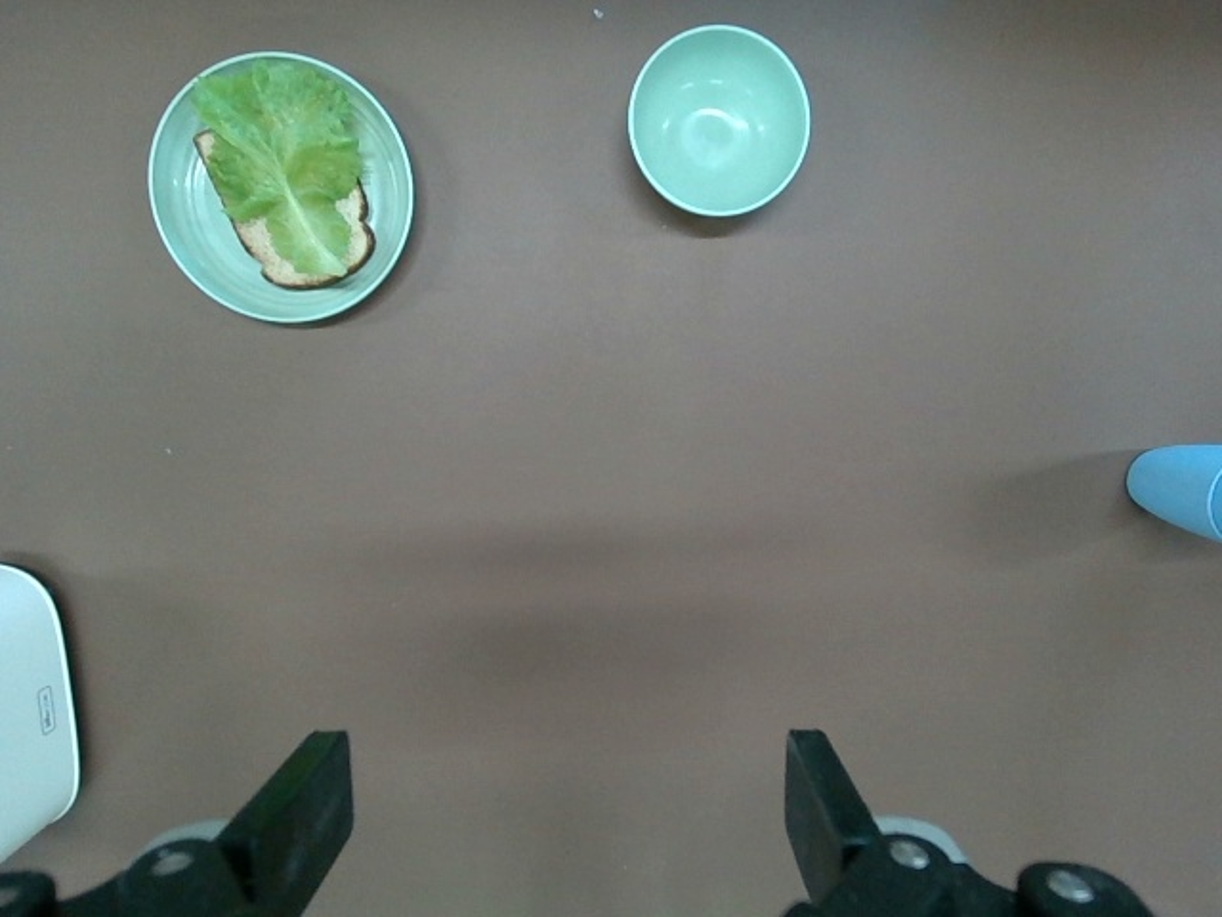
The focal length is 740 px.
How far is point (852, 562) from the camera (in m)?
0.647
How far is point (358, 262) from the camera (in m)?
0.580
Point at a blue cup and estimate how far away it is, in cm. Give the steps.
Location: (1173, 478)
Opposite edges: (1174, 446), (1174, 524)
Size in pixels = 524 - 446 = 78 px
Real size ≈ 6.6 cm
Distance from the camera = focal length · real size / size in pixels = 740 · 6.6 / 78 = 62.6 cm
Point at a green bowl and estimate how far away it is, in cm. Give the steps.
Location: (718, 109)
Opposite edges: (653, 54), (784, 185)
Size in pixels = √((784 - 653)² + (185 - 54)²) = 185 px
Real size ≈ 13.6 cm
Distance from the camera = focal length · real size / size in pixels = 740 · 13.6 / 185 = 54.4 cm
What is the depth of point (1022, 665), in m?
0.667
